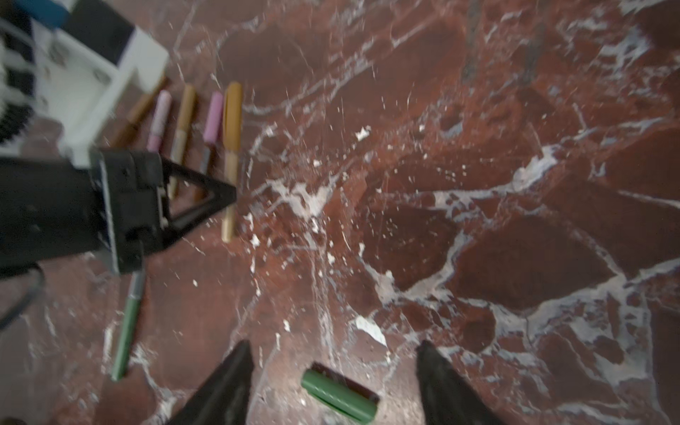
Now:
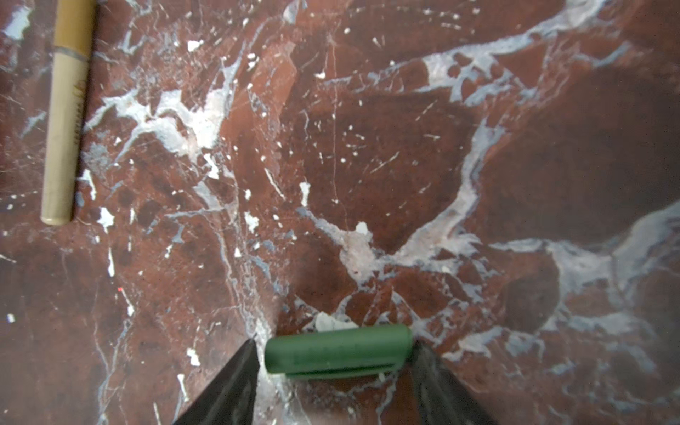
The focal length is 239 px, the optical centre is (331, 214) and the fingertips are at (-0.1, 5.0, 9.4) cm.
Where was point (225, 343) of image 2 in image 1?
[305, 321]
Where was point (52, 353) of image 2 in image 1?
[212, 306]
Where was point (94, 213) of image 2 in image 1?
[250, 236]
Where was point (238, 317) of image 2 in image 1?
[315, 308]
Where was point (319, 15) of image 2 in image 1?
[382, 161]
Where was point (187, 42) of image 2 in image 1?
[313, 161]
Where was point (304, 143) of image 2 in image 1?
[365, 223]
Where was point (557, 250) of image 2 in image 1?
[495, 309]
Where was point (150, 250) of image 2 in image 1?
[275, 262]
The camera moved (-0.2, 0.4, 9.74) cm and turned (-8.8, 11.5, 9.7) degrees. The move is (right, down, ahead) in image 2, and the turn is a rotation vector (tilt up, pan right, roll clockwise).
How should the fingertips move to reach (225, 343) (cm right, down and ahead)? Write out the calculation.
Same point in image 1: (305, 321)
Lens distortion: small
With the camera's turn undone = (305, 321) rotated by (8.8, -11.5, -9.7) degrees = (273, 289)
Disparity in y = 289 − 343 = -54 px
Pixels from centre = 289 − 214 = 75 px
Depth = (focal length × move down − pixels from centre × move ahead) ÷ disparity = (239 × 0.4 − 75 × 9.74) ÷ (-54) = (95.6 − 730.5) ÷ (-54) = -634.9 ÷ (-54) = 11.8 cm
Right of the camera ≈ -5.1 cm
Down from the camera ≈ 6.0 cm
Offset = (right, down, depth) − fingertips = (-5.1, 6.0, 11.8) − (-0.1, 5.0, 9.4) = (-5.0, 1.0, 2.4) cm
Would the fingertips close on that exact spot? no
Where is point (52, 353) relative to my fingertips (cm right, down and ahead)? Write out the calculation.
Same point in image 1: (212, 306)
Lens distortion: small
With the camera's turn undone = (212, 306) rotated by (8.8, -11.5, -9.7) degrees = (170, 298)
Disparity in x = 170 − 52 = 118 px
Pixels from centre = 170 − 331 = -161 px
Depth = (focal length × move right − pixels from centre × move ahead) ÷ disparity = (239 × (-0.2) − (-161) × 9.74) ÷ 118 = (-47.8 − (-1568.14)) ÷ 118 = 1520.34 ÷ 118 = 12.9 cm
Right of the camera ≈ -15.1 cm
Down from the camera ≈ 7.0 cm
Offset = (right, down, depth) − fingertips = (-15.1, 7.0, 12.9) − (-0.1, 5.0, 9.4) = (-15.0, 2.0, 3.5) cm
Would the fingertips close on that exact spot? no
